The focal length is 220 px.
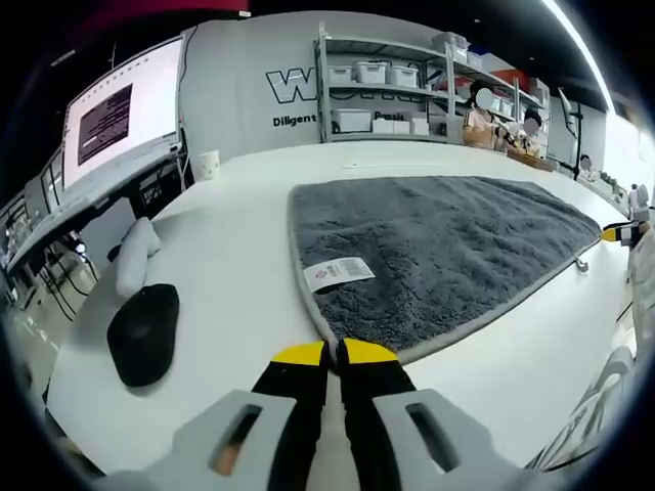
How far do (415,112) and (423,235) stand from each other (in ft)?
10.05

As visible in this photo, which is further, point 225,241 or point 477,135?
point 477,135

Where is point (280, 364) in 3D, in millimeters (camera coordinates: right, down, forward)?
(-22, 51, 80)

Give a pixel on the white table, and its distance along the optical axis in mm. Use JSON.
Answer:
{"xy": [246, 256], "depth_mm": 207}

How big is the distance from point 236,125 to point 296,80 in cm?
91.7

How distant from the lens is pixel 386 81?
185.0cm

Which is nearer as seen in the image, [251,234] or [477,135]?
[251,234]

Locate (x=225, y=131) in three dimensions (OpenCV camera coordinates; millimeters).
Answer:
(-1290, -1381, 2143)

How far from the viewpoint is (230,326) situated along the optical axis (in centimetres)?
13.4

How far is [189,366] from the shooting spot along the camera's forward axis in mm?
103

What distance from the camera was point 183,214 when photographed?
13.40 inches

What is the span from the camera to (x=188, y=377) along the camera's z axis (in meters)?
0.10

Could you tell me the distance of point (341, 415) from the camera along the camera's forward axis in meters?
0.08

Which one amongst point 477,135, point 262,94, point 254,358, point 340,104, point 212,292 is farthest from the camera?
point 340,104

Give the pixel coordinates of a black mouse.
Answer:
[143,332]

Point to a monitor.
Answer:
(123, 118)

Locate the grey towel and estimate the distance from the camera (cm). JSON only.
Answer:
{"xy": [450, 251], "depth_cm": 18.0}

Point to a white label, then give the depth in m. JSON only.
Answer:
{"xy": [338, 273], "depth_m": 0.166}

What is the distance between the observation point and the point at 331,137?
2.03m

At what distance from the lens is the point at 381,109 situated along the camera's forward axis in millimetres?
2423

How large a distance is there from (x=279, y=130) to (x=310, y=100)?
21.27 inches

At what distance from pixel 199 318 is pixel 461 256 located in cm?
22.9
